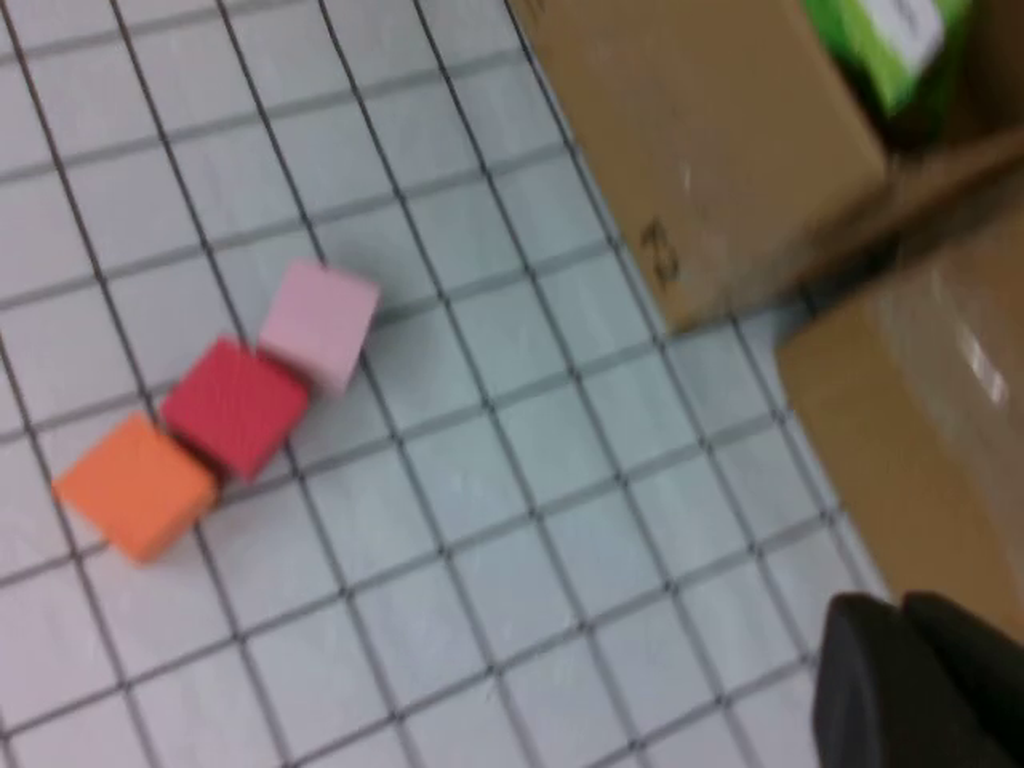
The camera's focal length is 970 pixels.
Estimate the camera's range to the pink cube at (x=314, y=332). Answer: The camera is 13.3 inches from the pink cube at (x=314, y=332).
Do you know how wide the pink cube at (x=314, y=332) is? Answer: Best guess: 1.3 inches.
